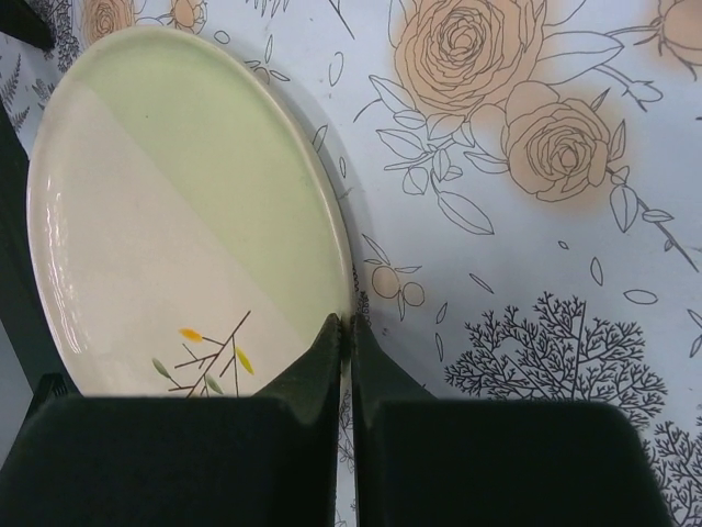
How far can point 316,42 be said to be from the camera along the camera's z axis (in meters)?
0.147

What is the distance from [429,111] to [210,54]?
0.292 feet

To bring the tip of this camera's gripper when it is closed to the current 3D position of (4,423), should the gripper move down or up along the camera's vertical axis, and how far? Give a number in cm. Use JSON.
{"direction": "down", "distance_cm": 10.8}

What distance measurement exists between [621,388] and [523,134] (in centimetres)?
7.6

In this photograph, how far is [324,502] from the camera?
0.221ft

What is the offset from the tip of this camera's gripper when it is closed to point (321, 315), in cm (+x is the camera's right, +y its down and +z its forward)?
(-0.9, -0.2, 0.9)

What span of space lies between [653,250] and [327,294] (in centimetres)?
9.8

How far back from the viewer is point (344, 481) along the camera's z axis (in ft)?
0.253

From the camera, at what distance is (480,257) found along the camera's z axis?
132 mm

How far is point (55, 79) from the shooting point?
8.93 inches

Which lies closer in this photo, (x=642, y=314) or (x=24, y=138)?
(x=642, y=314)

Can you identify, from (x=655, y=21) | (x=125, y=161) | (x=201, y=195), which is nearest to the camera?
(x=655, y=21)

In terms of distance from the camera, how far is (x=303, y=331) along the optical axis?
0.535 ft

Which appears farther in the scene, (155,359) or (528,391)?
(155,359)

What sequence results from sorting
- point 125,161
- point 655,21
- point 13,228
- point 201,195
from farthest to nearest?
point 13,228, point 125,161, point 201,195, point 655,21

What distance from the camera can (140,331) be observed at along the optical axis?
0.213 metres

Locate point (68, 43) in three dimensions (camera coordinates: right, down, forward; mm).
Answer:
(-143, -113, 215)

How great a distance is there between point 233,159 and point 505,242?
4.12 inches

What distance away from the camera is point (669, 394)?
0.114m

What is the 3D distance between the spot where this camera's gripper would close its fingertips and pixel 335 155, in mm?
59

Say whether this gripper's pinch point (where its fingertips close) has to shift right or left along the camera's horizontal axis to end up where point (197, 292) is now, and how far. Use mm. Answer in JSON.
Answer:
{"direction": "left", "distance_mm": 66}

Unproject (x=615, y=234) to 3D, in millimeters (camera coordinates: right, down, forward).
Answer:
(70, -9, 113)

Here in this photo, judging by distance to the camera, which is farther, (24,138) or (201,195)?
(24,138)

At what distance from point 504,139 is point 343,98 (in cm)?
5.5

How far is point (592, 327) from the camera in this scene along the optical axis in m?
0.120

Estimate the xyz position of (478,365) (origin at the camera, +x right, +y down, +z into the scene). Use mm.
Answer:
(41, 31, 139)

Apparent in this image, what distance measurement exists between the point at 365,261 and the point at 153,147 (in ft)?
0.360
